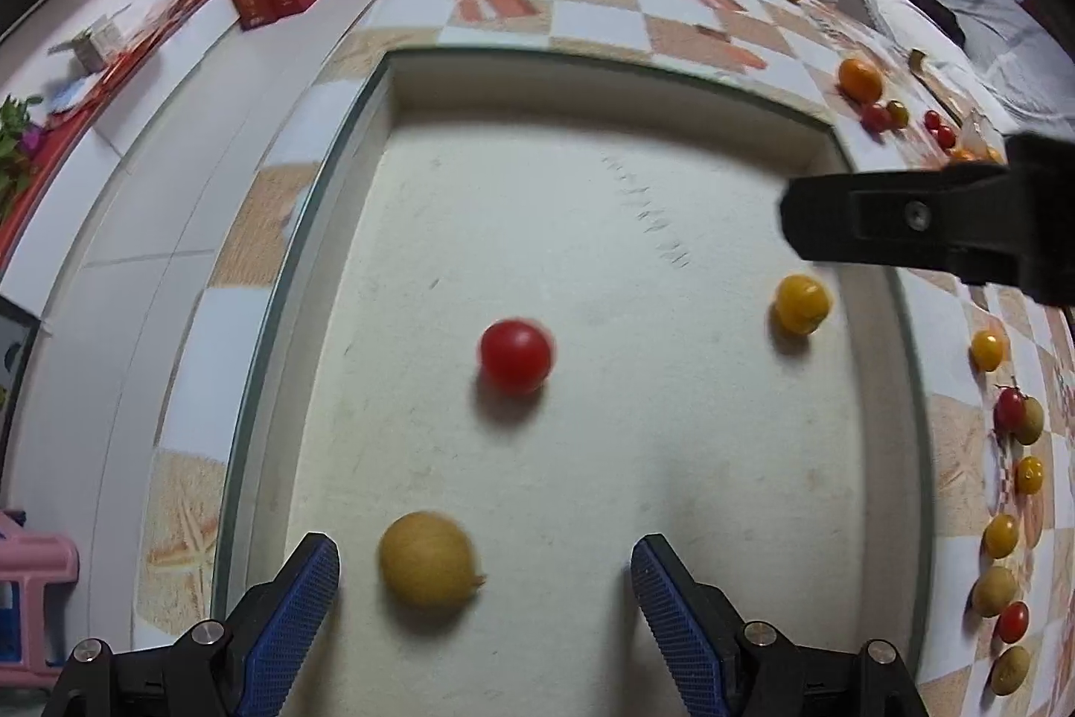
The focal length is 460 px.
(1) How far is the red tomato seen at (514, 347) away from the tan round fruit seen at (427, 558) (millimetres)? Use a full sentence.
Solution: A string stretched from the red tomato seen at (514, 347) to the tan round fruit seen at (427, 558) would measure 60mm.
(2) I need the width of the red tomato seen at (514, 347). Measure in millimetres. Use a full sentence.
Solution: The span of the red tomato seen at (514, 347) from edge to edge is 20mm.
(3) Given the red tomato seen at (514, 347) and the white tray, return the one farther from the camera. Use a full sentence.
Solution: Of the red tomato seen at (514, 347) and the white tray, the one sitting further away is the white tray.
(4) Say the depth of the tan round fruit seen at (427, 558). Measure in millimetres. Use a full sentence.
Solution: From the viewpoint of this photo, the tan round fruit seen at (427, 558) is 106mm away.
